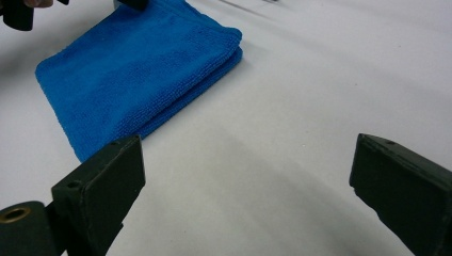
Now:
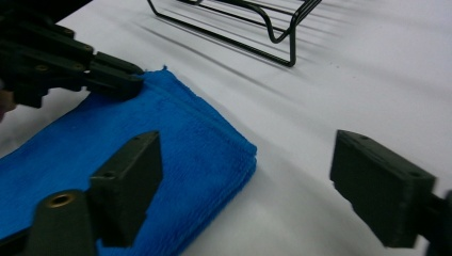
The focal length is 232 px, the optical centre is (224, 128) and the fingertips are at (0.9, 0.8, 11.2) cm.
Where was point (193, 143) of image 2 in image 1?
[197, 39]
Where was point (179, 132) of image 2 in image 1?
[187, 34]
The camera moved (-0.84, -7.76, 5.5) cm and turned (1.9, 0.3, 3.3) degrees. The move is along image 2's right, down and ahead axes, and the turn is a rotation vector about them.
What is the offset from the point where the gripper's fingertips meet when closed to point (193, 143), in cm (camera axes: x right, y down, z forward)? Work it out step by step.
In image 1: (197, 39)
Lens distortion: small
Without the rotation = (197, 39) rotated by (-1.9, -0.3, -3.3) degrees = (191, 49)
Disparity in y = 49 − 143 = -94 px
Pixels from centre = 49 − 128 = -79 px
Depth = (focal length × move down − pixels from centre × move ahead) / disparity = (232 × (-7.76) − (-79) × 5.5) / (-94) = (-1800.32 − (-434.5)) / (-94) = -1365.82 / (-94) = 14.5 cm
Right of the camera = (x − centre x) × depth / focal length = (193 − 224) × 14.5 / 232 = -1.9 cm
Down from the camera = (y − centre y) × depth / focal length = (143 − 128) × 14.5 / 232 = 0.9 cm
From the fingertips = (right, down, depth) − fingertips = (-1.9, 0.9, 14.5) − (0.9, 0.8, 11.2) = (-2.8, 0.1, 3.3) cm
Between the fingers? no
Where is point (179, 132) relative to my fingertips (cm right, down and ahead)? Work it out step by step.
In image 1: (187, 34)
Lens distortion: small
Without the rotation = (187, 34) rotated by (-1.9, -0.3, -3.3) degrees = (181, 45)
Disparity in y = 45 − 132 = -87 px
Pixels from centre = 45 − 128 = -83 px
Depth = (focal length × move down − pixels from centre × move ahead) / disparity = (232 × (-7.76) − (-83) × 5.5) / (-87) = (-1800.32 − (-456.5)) / (-87) = -1343.82 / (-87) = 15.4 cm
Right of the camera = (x − centre x) × depth / focal length = (179 − 224) × 15.4 / 232 = -3.0 cm
Down from the camera = (y − centre y) × depth / focal length = (132 − 128) × 15.4 / 232 = 0.3 cm
From the fingertips = (right, down, depth) − fingertips = (-3.0, 0.3, 15.4) − (0.9, 0.8, 11.2) = (-3.9, -0.5, 4.2) cm
Between the fingers? no
